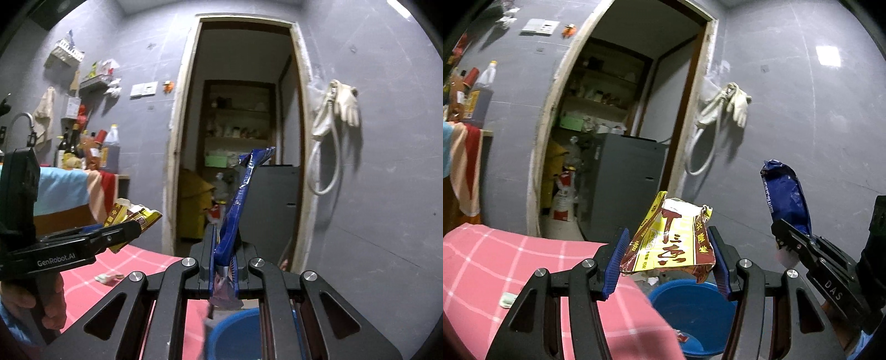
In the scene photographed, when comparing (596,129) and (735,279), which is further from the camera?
(596,129)

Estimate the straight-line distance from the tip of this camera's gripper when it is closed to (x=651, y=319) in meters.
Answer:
0.202

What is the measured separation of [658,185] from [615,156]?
16.42 inches

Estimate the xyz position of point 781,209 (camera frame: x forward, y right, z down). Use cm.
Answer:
(14.8, 12.3, 2.4)

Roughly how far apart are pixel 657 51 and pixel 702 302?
239.4 cm

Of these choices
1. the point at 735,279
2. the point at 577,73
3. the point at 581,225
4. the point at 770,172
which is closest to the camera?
the point at 735,279

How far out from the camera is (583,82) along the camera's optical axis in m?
1.502

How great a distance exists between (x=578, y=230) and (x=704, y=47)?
1.759 m

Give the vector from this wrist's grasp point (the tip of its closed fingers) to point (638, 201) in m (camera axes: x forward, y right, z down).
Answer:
(1.115, -0.204, 0.077)

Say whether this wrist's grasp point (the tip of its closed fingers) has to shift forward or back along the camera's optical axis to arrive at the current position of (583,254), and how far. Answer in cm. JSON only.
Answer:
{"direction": "forward", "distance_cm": 21.5}

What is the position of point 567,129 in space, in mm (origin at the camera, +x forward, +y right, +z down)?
(1466, -1008, -586)

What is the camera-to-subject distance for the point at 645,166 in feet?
4.003

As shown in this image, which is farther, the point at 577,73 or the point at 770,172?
the point at 577,73

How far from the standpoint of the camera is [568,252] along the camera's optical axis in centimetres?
33.1

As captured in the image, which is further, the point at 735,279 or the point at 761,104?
the point at 761,104

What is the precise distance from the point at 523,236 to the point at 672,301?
467 millimetres

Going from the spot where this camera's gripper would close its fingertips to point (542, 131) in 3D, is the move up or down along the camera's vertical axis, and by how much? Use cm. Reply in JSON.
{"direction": "up", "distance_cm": 25.2}

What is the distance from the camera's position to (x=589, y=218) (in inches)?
42.98

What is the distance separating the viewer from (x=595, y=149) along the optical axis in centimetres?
113.0

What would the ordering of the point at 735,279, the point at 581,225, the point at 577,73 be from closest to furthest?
the point at 735,279 < the point at 581,225 < the point at 577,73

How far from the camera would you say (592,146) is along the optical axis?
121.3 centimetres

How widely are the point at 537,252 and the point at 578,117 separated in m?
1.742

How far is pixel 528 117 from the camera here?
45.5 cm

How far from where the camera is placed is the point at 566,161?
1456 mm

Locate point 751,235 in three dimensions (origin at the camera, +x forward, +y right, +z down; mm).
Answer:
(658, 376, 214)

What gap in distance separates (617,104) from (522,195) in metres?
1.642

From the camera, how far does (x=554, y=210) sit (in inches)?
53.51
